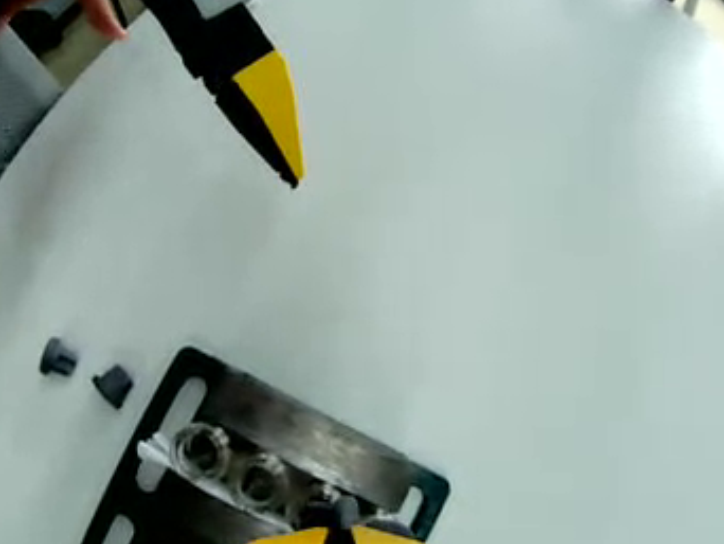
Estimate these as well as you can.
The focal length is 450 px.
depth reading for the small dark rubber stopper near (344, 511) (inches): 4.7
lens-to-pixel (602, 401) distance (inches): 8.6
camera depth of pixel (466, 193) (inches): 9.7
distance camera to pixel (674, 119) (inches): 12.8
